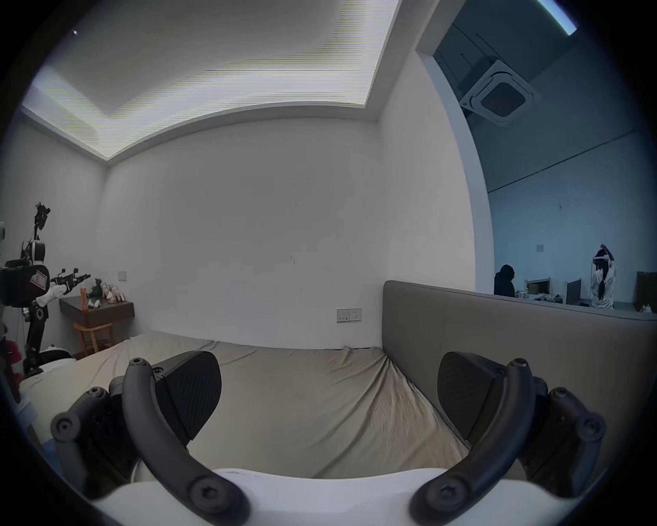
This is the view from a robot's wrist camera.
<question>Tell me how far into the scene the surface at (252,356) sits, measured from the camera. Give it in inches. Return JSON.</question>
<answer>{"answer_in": 44.4}</answer>
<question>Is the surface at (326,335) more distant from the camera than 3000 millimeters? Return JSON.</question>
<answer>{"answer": false}</answer>
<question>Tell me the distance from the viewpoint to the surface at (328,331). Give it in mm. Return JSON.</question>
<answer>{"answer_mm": 1338}</answer>
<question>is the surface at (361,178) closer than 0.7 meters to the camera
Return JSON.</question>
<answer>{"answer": false}</answer>
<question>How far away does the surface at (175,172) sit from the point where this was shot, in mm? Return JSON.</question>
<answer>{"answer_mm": 1294}</answer>
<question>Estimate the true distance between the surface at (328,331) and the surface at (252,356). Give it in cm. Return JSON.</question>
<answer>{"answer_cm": 55.4}</answer>
